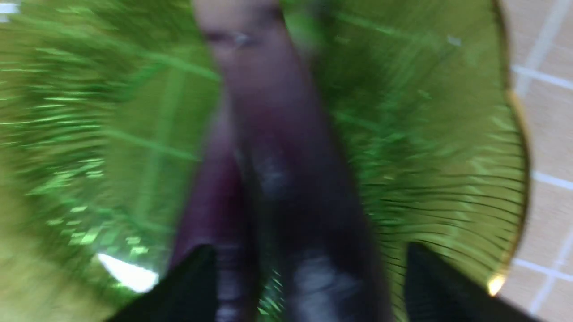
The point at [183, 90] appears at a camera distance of 7 in.
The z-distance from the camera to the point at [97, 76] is 7 in.
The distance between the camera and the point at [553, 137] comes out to 7 in.
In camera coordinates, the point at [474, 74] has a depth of 6 in.
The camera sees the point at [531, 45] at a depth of 7 in.
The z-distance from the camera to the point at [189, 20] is 7 in.
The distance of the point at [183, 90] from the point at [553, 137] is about 6 in.
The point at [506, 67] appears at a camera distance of 6 in.
